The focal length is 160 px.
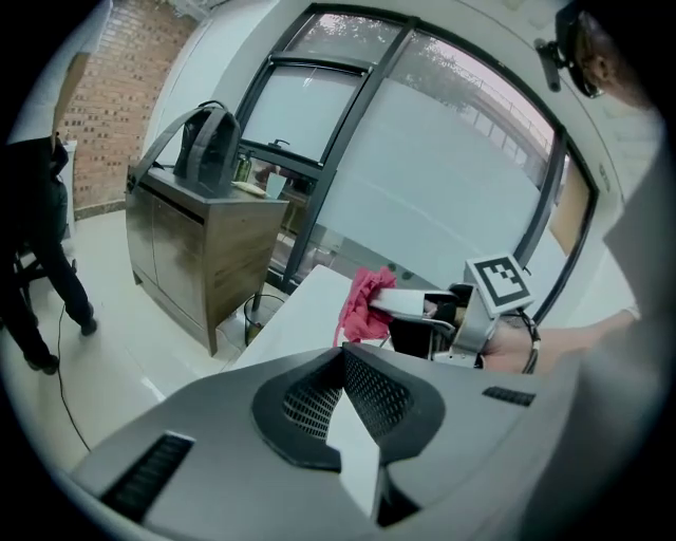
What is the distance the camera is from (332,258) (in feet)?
3.670

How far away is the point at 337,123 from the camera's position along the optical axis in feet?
2.424

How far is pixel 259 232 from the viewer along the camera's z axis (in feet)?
1.904

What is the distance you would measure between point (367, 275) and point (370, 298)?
0.099ft

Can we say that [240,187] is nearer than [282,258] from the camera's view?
Yes

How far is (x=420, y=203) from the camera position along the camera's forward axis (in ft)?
2.881

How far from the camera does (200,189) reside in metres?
0.330

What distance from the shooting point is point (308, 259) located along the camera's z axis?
3.792ft

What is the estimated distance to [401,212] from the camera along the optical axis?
921mm

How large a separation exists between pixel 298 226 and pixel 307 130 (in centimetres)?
64.1

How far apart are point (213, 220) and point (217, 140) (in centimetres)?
38.4

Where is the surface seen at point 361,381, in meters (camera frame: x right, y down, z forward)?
(0.015, 0.068, 0.084)

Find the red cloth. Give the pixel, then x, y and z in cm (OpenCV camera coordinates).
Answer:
(365, 304), at (3.5, 4.3, 19.0)

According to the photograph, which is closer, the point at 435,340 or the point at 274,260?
the point at 435,340

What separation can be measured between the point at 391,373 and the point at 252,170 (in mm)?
1335

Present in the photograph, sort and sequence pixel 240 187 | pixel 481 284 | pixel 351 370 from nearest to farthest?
pixel 351 370, pixel 481 284, pixel 240 187

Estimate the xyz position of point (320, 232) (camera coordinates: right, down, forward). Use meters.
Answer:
(-0.115, -0.253, 1.067)

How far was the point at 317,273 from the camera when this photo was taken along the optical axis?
1.983 ft
